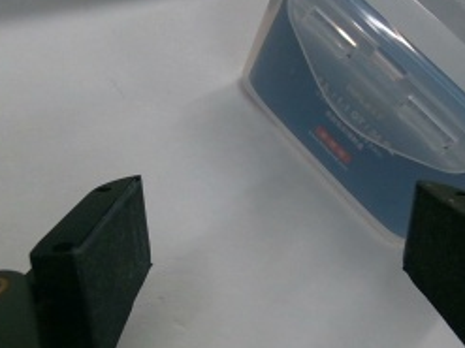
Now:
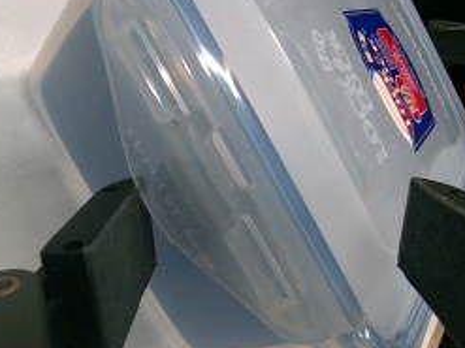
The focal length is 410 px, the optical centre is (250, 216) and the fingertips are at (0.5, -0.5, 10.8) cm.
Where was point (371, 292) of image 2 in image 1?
out of view
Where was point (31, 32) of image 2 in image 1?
[236, 56]
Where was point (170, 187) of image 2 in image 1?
[353, 105]
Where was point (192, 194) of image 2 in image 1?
[370, 100]
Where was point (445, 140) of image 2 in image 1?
out of view
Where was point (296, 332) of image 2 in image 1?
[462, 163]
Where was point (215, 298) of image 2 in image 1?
[401, 172]
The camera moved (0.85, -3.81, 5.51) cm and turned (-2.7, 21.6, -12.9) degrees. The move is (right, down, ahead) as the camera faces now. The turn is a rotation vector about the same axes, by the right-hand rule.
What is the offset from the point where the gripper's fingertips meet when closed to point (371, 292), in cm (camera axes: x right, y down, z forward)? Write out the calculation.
In image 1: out of view, so can't triangulate
Depth: about 9.3 cm
Right of the camera = (x - centre x) * depth / focal length = (371 - 250) * 9.3 / 410 = 2.7 cm
Down from the camera = (y - centre y) * depth / focal length = (292 - 216) * 9.3 / 410 = 1.7 cm
Offset = (right, down, depth) - fingertips = (2.7, 1.7, 9.3) - (0.5, -0.5, 10.8) = (2.2, 2.2, -1.5) cm
Is that point where the fingertips would close? maybe
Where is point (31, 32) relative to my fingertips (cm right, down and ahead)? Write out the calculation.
In image 1: (236, 56)
Lens distortion: small
Corrected for the turn = (236, 56) rotated by (2.7, -21.6, 12.9) degrees = (115, 3)
Shift in x = 115 - 31 = 84 px
Pixels from centre = 115 - 250 = -135 px
Depth = (focal length * move right - pixels from centre * move ahead) / shift = (410 * 0.85 - (-135) * 5.51) / 84 = (348.5 - (-743.85)) / 84 = 1092.35 / 84 = 13.0 cm
Right of the camera = (x - centre x) * depth / focal length = (31 - 250) * 13.0 / 410 = -6.9 cm
Down from the camera = (y - centre y) * depth / focal length = (32 - 216) * 13.0 / 410 = -5.8 cm
Offset = (right, down, depth) - fingertips = (-6.9, -5.8, 13.0) - (0.5, -0.5, 10.8) = (-7.4, -5.3, 2.2) cm
Is that point where the fingertips would close? no
